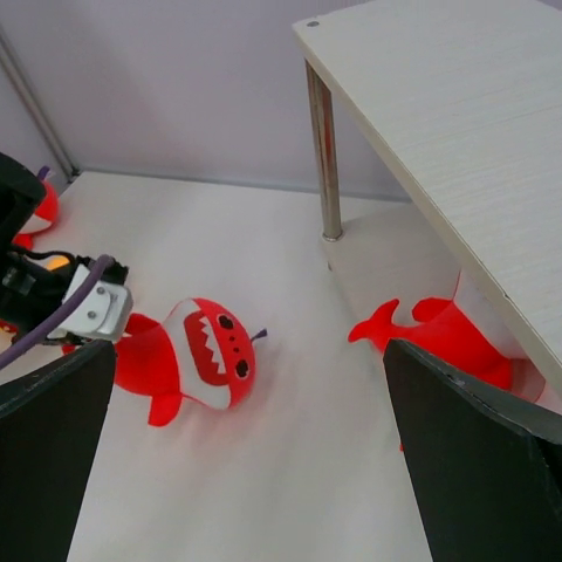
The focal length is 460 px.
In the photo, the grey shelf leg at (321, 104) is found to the right of the gripper.
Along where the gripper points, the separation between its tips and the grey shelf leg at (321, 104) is 398 millimeters.
